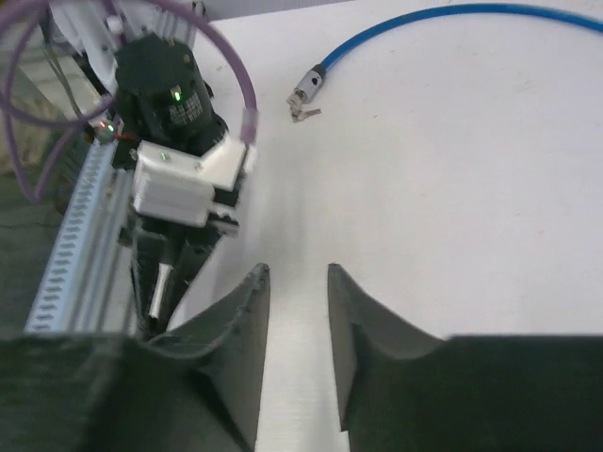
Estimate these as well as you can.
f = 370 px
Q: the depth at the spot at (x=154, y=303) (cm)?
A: about 28.0 centimeters
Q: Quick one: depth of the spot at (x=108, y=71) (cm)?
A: about 29.3 centimeters
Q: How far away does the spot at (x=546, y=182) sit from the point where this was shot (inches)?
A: about 15.5 inches
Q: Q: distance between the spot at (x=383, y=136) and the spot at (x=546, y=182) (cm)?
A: about 18.7 centimeters
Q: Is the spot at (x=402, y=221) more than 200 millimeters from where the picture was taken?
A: yes
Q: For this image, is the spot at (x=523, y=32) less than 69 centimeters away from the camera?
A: yes
